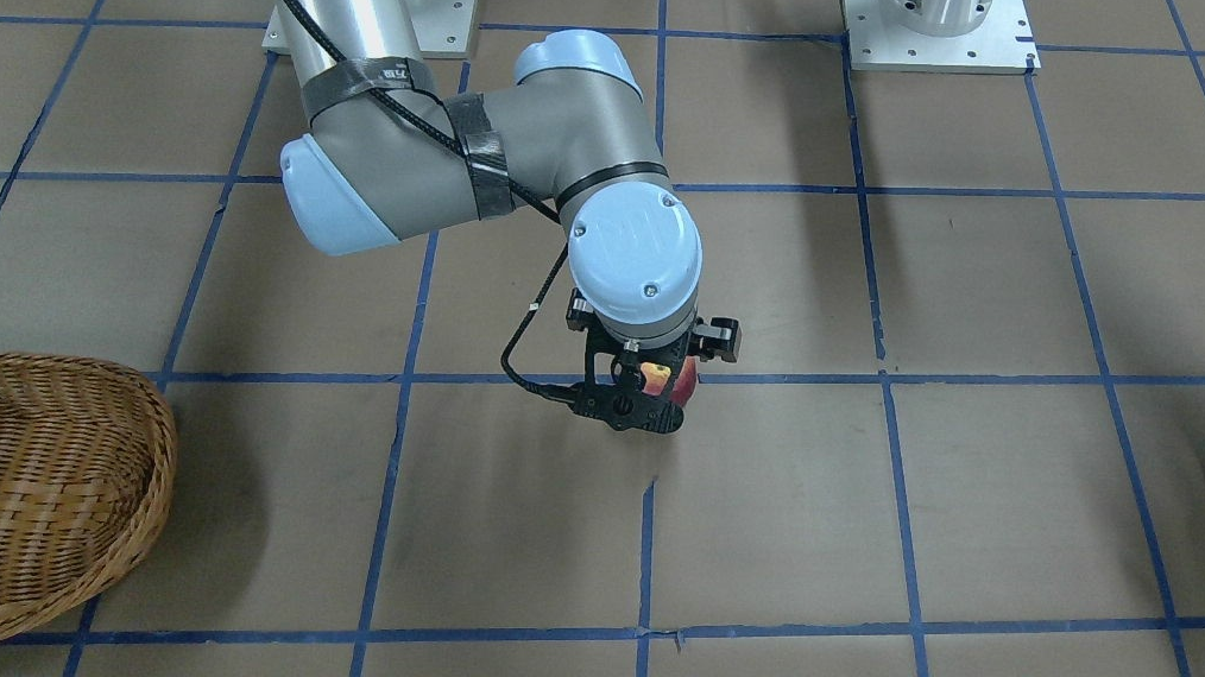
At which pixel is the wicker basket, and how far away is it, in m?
(68, 466), 0.762 m
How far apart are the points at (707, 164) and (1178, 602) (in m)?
0.66
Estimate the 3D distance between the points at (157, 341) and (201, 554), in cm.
23.2
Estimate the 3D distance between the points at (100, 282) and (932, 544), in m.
0.90
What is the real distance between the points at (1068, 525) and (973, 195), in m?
0.38
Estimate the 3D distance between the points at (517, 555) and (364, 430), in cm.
19.8
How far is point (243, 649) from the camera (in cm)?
71.4
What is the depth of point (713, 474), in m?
0.81
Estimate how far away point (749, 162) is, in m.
1.00
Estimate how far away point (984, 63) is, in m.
1.08
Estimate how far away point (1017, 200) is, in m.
0.99
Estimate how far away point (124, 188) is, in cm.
93.9
